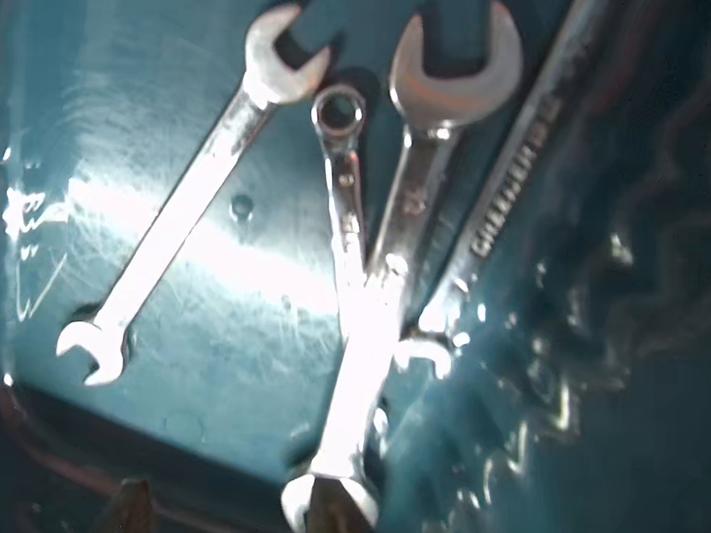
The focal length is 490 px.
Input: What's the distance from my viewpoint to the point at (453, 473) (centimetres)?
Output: Estimated at 14.0 cm.
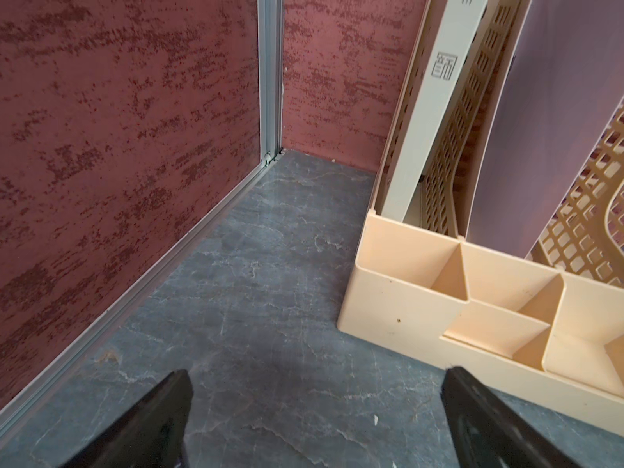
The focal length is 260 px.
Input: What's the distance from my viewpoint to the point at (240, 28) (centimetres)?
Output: Estimated at 37.3 cm.
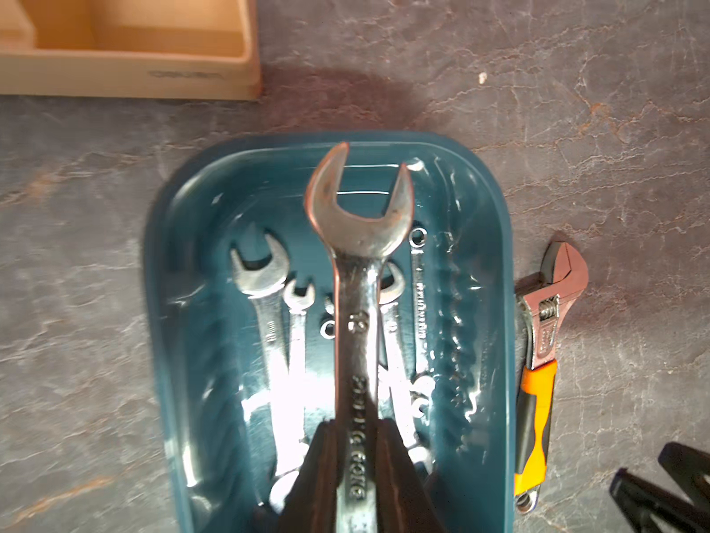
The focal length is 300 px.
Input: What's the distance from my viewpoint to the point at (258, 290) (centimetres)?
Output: Estimated at 18.3 cm.
